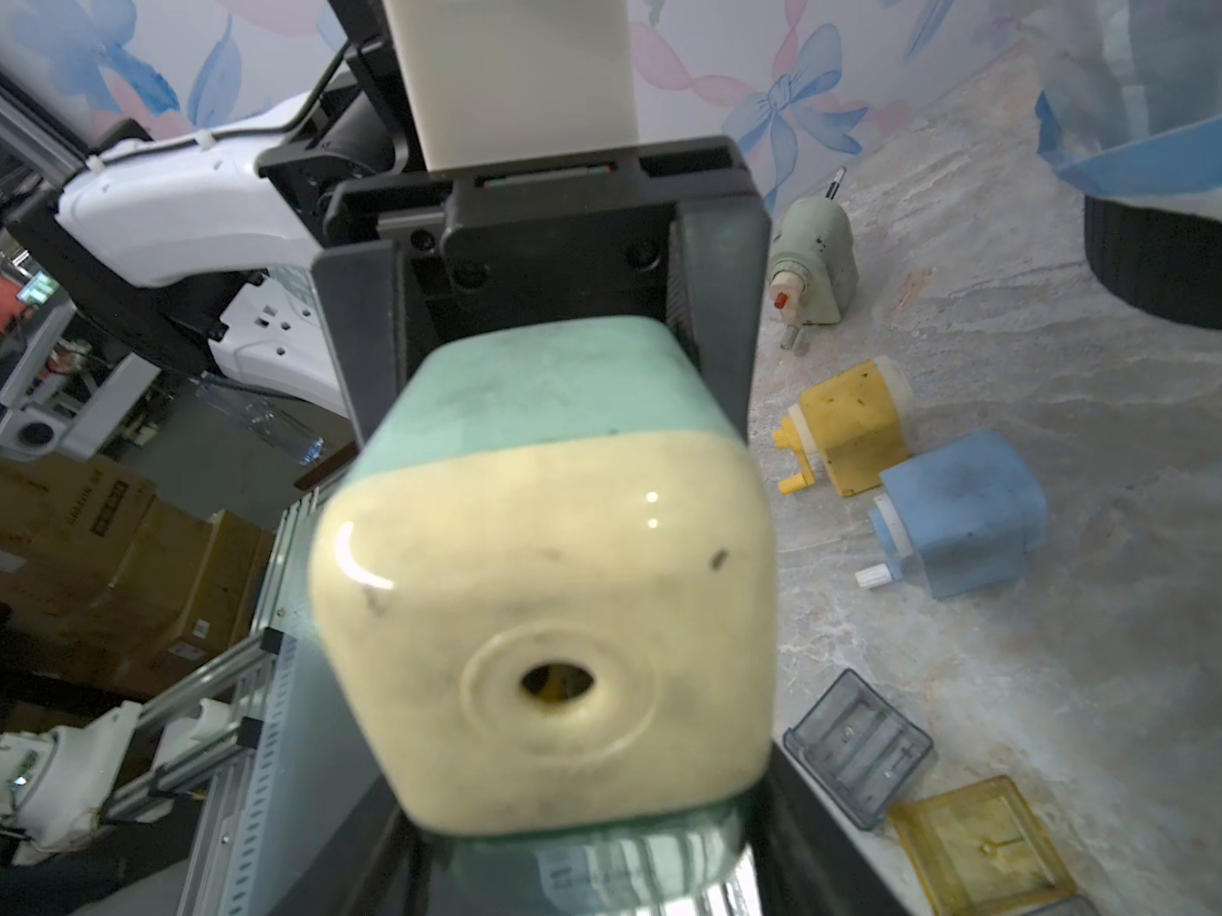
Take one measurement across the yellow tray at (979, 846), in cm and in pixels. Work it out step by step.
Actual size: about 6.3 cm
Edges: (920, 880), (1039, 823)
Apparent size = sqrt((1039 - 920)^2 + (880 - 823)^2) = 132 px
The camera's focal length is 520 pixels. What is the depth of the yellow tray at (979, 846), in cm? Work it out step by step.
Distance = focal length * actual size / apparent size = 520 * 6.3 / 132 = 24.8 cm
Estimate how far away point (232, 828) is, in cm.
55.8
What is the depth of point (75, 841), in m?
0.655
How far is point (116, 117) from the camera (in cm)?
49.1
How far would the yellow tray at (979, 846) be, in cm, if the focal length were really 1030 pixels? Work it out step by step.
Distance = focal length * actual size / apparent size = 1030 * 6.3 / 132 = 49.2 cm
